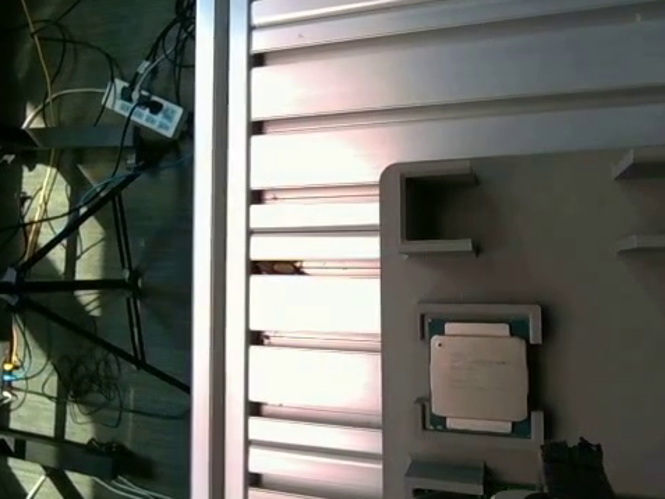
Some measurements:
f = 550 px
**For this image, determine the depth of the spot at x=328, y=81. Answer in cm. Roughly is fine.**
29

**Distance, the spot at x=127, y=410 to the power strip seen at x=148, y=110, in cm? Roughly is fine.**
69

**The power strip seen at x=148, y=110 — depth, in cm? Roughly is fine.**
124

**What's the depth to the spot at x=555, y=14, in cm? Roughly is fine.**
27

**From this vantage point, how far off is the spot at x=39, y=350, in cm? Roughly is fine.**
127

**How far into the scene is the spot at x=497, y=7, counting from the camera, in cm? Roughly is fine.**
27

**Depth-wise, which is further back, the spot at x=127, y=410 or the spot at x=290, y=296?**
spot at x=127, y=410

